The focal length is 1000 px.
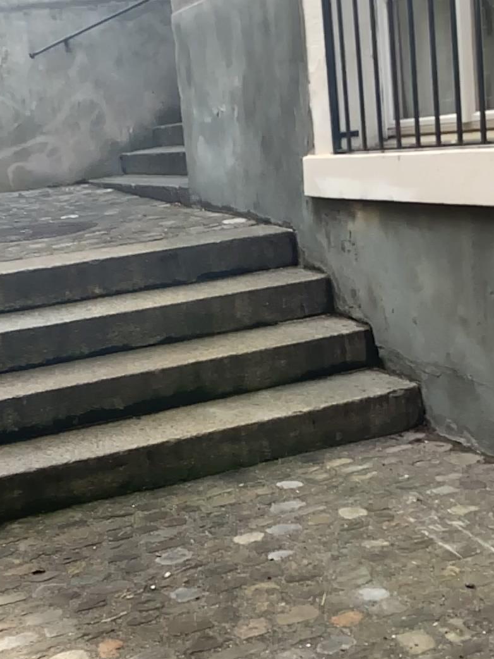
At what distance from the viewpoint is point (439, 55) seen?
3.42 meters

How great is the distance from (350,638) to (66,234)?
272cm

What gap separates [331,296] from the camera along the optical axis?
398cm

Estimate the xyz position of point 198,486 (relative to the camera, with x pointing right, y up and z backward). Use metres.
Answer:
(-0.15, -0.48, -3.07)

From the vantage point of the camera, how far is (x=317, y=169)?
362 centimetres

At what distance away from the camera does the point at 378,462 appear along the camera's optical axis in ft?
10.3

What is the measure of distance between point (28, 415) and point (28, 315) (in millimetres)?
500

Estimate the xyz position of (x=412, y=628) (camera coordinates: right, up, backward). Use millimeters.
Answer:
(348, -632, -2126)

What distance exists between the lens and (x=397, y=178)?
316 cm

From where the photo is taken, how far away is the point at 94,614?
91.5 inches

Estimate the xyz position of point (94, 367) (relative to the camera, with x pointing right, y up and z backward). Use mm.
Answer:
(-534, -135, -3500)

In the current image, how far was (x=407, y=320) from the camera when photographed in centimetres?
349

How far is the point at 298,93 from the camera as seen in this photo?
3.91 meters

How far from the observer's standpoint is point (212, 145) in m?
4.88
